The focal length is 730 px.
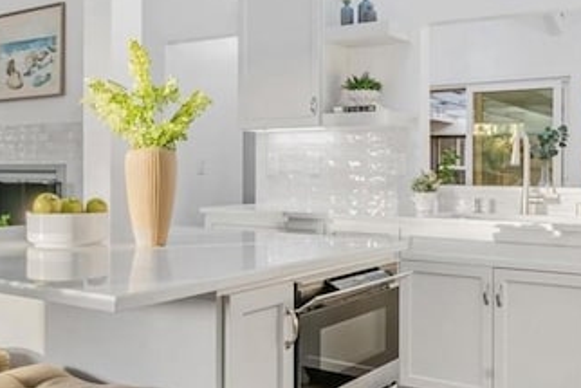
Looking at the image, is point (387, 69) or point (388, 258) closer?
point (388, 258)

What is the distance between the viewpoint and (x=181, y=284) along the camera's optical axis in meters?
1.49

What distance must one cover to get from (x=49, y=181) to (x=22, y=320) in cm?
437

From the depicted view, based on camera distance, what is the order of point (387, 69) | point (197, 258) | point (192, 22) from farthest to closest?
point (192, 22), point (387, 69), point (197, 258)

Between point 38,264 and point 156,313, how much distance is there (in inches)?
12.1

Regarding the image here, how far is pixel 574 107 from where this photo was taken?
6066mm

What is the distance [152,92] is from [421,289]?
6.04 ft

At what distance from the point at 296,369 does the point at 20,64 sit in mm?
5356

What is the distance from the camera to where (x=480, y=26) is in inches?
258

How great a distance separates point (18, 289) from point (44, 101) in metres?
5.22

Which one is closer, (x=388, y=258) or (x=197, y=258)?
(x=197, y=258)

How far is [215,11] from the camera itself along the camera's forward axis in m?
5.01

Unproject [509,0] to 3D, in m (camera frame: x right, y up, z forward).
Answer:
(1.15, 1.02, 3.84)

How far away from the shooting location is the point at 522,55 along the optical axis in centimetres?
631

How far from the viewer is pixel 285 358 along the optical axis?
1.91m

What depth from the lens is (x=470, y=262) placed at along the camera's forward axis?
3.40 m

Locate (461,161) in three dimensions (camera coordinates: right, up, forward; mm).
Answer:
(1566, 300, 6744)

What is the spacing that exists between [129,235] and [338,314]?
0.98 m

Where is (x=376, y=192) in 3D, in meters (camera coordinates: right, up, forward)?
(0.50, 0.01, 4.33)

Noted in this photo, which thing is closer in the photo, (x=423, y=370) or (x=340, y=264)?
(x=340, y=264)

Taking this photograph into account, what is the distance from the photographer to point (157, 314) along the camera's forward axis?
5.87 ft

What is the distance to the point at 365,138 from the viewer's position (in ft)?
14.4

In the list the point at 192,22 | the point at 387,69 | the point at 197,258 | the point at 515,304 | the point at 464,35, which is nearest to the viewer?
the point at 197,258
